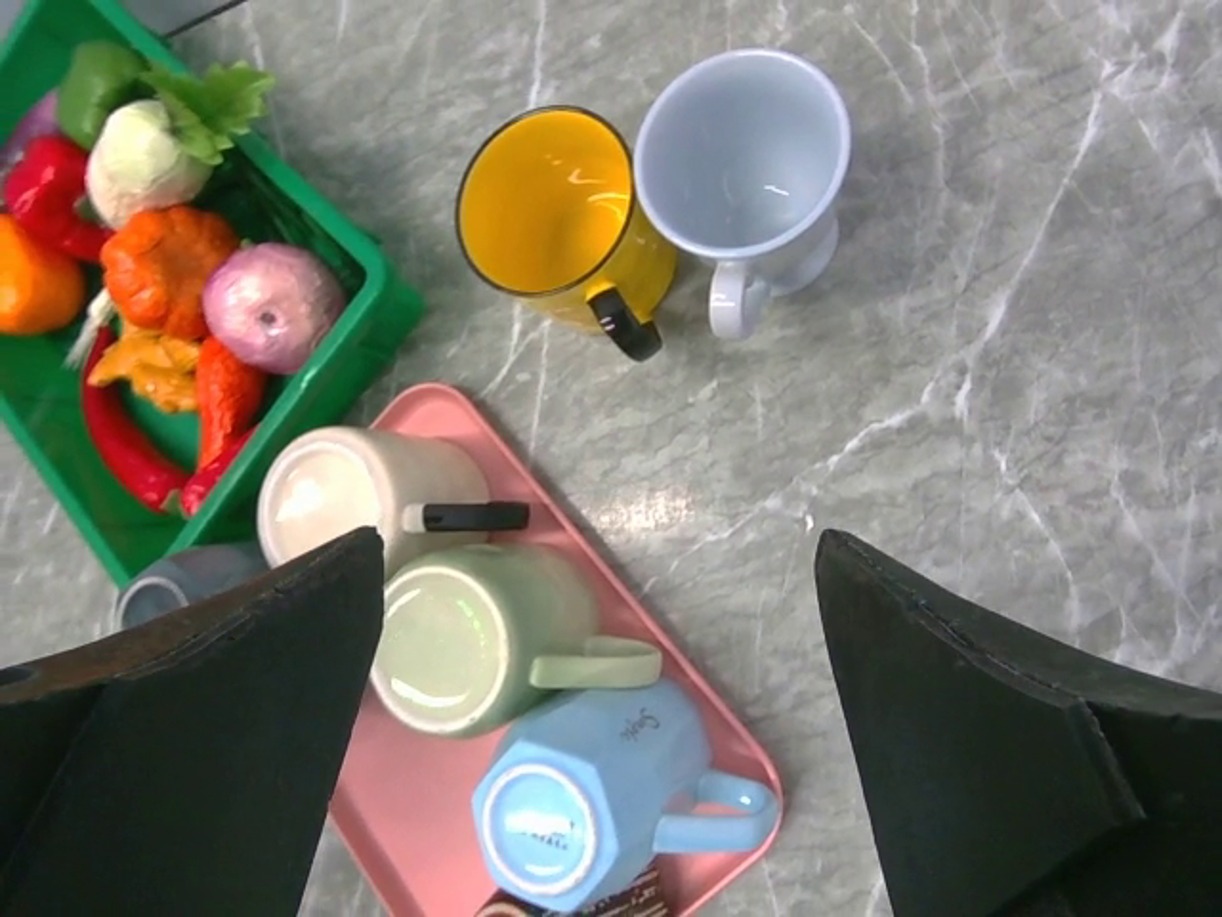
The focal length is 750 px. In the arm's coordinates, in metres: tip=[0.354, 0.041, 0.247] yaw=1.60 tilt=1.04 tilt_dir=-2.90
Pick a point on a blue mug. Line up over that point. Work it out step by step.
Blue mug: at (592, 788)
Spot straight below the gripper: (781, 548)
Error right in the picture ≈ -0.054 m
Error up in the picture ≈ -0.087 m
Picture right, in the arm's axes = (cos(yaw), sin(yaw)) = (cos(1.60), sin(1.60)) = (-0.029, 1.000)
Picture up, in the arm's axes = (-sin(yaw), cos(yaw)) = (-1.000, -0.029)
Move = error right * picture right + error up * picture up = -0.054 * (-0.029, 1.000) + (-0.087) * (-1.000, -0.029) = (0.089, -0.051) m
New position = tip + move = (0.354, 0.041) + (0.089, -0.051) = (0.443, -0.010) m
Distance to move = sqrt(0.089^2 + (-0.051)^2) = 0.103 m
Lined up before the move (within 0.02 m)? 0.103 >= 0.02, so no
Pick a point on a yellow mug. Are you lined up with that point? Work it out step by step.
Yellow mug: at (558, 230)
Spot straight below the gripper: (781, 548)
Error right in the picture ≈ -0.114 m
Error up in the picture ≈ 0.172 m
Picture right, in the arm's axes = (cos(yaw), sin(yaw)) = (cos(1.60), sin(1.60)) = (-0.029, 1.000)
Picture up, in the arm's axes = (-sin(yaw), cos(yaw)) = (-1.000, -0.029)
Move = error right * picture right + error up * picture up = -0.114 * (-0.029, 1.000) + 0.172 * (-1.000, -0.029) = (-0.169, -0.119) m
New position = tip + move = (0.354, 0.041) + (-0.169, -0.119) = (0.185, -0.078) m
Distance to move = sqrt((-0.169)^2 + (-0.119)^2) = 0.207 m
Lined up (within 0.02 m)? 0.207 >= 0.02, so no
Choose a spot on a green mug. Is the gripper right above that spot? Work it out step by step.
Green mug: at (489, 629)
Spot straight below the gripper: (781, 548)
Error right in the picture ≈ -0.108 m
Error up in the picture ≈ -0.034 m
Picture right, in the arm's axes = (cos(yaw), sin(yaw)) = (cos(1.60), sin(1.60)) = (-0.029, 1.000)
Picture up, in the arm's axes = (-sin(yaw), cos(yaw)) = (-1.000, -0.029)
Move = error right * picture right + error up * picture up = -0.108 * (-0.029, 1.000) + (-0.034) * (-1.000, -0.029) = (0.037, -0.107) m
New position = tip + move = (0.354, 0.041) + (0.037, -0.107) = (0.391, -0.066) m
Distance to move = sqrt(0.037^2 + (-0.107)^2) = 0.113 m
Lined up (within 0.02 m)? 0.113 >= 0.02, so no
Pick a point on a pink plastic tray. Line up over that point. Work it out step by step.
Pink plastic tray: at (401, 803)
Spot straight below the gripper: (781, 548)
Error right in the picture ≈ -0.214 m
Error up in the picture ≈ -0.144 m
Picture right, in the arm's axes = (cos(yaw), sin(yaw)) = (cos(1.60), sin(1.60)) = (-0.029, 1.000)
Picture up, in the arm's axes = (-sin(yaw), cos(yaw)) = (-1.000, -0.029)
Move = error right * picture right + error up * picture up = -0.214 * (-0.029, 1.000) + (-0.144) * (-1.000, -0.029) = (0.150, -0.210) m
New position = tip + move = (0.354, 0.041) + (0.150, -0.210) = (0.504, -0.169) m
Distance to move = sqrt(0.150^2 + (-0.210)^2) = 0.258 m
Lined up before the move (within 0.02 m)? 0.258 >= 0.02, so no
